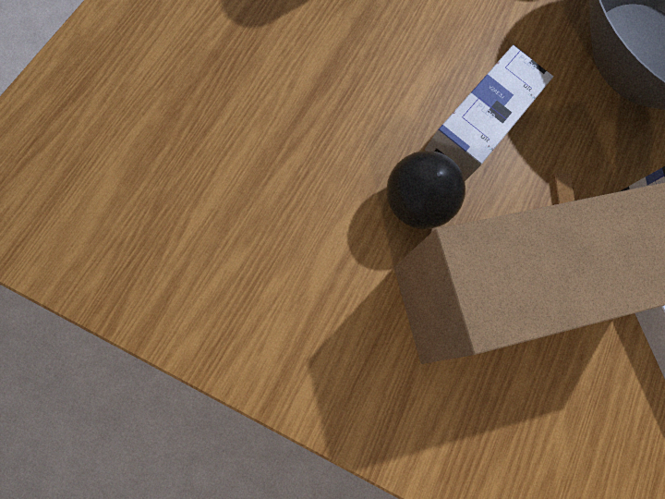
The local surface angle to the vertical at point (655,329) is 0 deg.
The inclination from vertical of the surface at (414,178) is 55 deg.
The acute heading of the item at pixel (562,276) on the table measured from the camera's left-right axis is 14 deg.
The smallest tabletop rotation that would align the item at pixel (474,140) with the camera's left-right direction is 50 deg.
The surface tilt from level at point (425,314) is 90 deg.
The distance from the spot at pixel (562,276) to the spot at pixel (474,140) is 6 inches.
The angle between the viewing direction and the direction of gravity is 18 deg.
